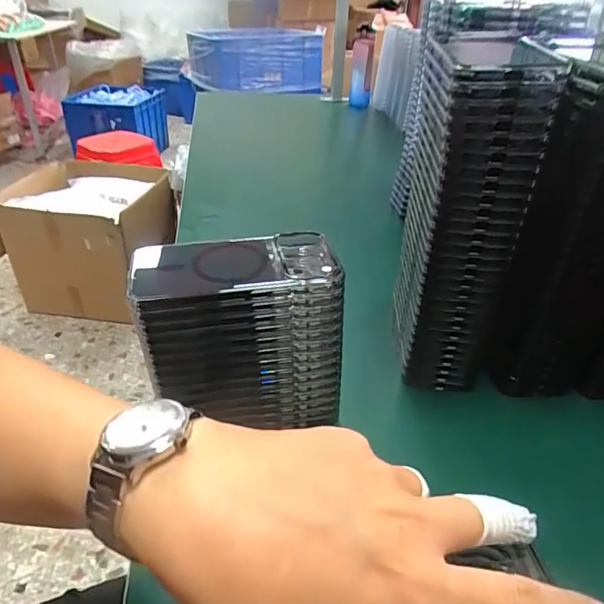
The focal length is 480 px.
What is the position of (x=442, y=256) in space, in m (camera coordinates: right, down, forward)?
(0.112, -0.037, 0.384)

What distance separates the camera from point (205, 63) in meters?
2.344

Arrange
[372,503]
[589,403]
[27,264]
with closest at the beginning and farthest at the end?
[372,503], [589,403], [27,264]

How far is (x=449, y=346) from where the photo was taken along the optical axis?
436 millimetres

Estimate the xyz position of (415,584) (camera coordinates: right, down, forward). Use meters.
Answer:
(0.037, 0.093, 0.158)

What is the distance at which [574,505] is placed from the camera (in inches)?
18.30

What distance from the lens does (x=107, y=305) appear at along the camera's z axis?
1625 millimetres

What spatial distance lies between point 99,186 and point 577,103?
1.760 meters

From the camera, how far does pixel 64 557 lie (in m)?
1.070

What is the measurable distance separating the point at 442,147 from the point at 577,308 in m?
0.185

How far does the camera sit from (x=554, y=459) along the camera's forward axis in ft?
1.525

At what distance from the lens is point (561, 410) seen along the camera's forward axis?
1.486 ft

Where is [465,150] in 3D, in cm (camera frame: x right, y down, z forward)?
(11.1, -10.3, 32.7)

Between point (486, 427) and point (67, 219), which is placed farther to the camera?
point (67, 219)

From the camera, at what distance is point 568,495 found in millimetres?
465

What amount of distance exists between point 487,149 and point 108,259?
1451mm

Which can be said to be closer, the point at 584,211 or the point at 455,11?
the point at 584,211

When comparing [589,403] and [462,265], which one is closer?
[462,265]

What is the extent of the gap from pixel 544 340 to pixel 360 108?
1.292 m

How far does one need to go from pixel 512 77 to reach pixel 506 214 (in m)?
0.098

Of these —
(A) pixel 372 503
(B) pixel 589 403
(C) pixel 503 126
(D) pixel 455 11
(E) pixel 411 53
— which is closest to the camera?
(A) pixel 372 503

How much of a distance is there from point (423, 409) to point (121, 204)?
5.181 ft

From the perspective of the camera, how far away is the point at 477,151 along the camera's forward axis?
1.079 ft
